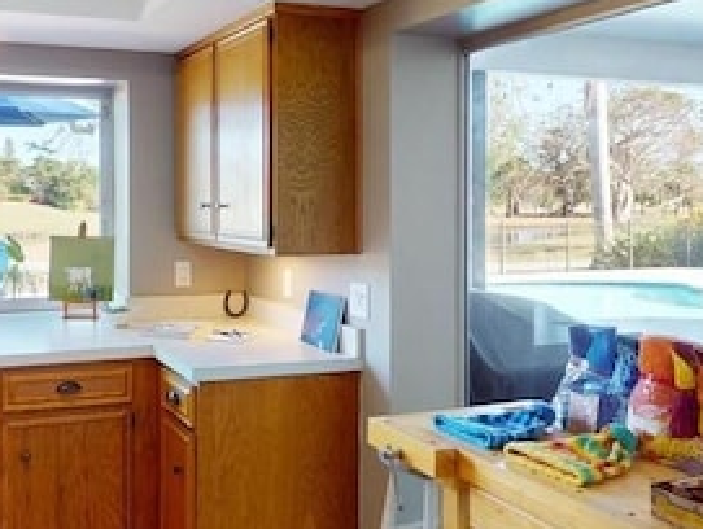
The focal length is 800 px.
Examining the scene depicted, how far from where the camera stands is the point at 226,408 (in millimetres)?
2637

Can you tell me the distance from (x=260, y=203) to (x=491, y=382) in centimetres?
99

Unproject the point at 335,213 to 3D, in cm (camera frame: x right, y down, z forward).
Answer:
(-7, -18, 282)

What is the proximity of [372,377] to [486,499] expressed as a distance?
2.72 ft

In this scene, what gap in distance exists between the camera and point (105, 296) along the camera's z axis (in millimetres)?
3352

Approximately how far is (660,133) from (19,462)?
228 centimetres

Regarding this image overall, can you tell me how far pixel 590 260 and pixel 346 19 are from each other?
113cm

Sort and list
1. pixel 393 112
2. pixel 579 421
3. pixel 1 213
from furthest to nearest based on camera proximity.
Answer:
1. pixel 1 213
2. pixel 393 112
3. pixel 579 421

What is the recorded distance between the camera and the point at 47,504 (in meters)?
2.78

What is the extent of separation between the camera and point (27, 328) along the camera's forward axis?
317 cm

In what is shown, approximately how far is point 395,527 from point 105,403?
1089mm

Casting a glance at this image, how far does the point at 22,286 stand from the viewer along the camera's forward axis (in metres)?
3.44

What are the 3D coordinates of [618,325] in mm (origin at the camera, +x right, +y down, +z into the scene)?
(733, 163, 2496)

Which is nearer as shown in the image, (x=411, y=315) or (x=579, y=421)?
(x=579, y=421)

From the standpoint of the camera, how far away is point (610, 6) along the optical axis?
2.30 m

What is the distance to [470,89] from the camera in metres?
2.85

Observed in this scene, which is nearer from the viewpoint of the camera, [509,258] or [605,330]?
[605,330]

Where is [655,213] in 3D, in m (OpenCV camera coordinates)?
(0.79, -0.15, 2.34)

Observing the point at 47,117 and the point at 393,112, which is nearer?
the point at 393,112

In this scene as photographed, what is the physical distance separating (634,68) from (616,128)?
17 cm

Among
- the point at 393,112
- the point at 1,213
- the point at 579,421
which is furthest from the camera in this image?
the point at 1,213

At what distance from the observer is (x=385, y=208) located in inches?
108

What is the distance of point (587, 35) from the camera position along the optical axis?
2465 mm
